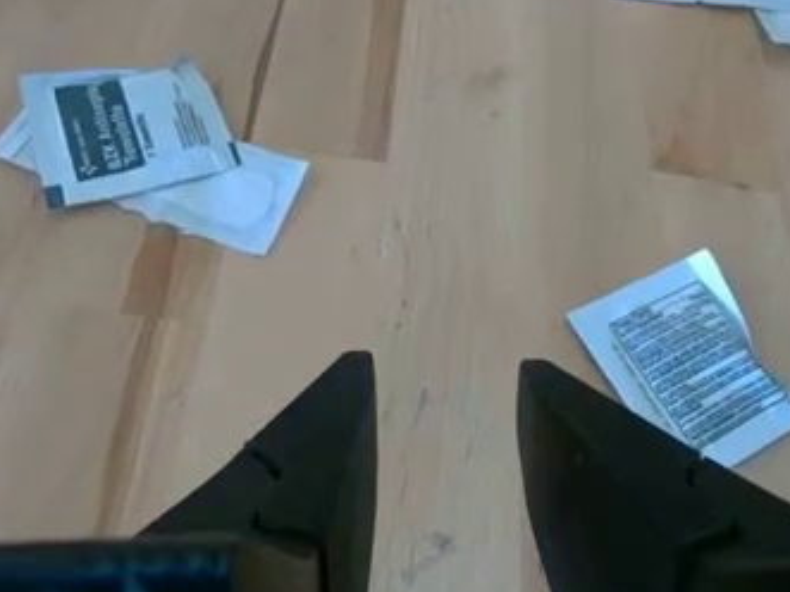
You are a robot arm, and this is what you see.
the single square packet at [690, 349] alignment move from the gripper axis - Right 0.076 metres, then down 0.044 metres.
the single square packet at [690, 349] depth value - 0.218 metres.
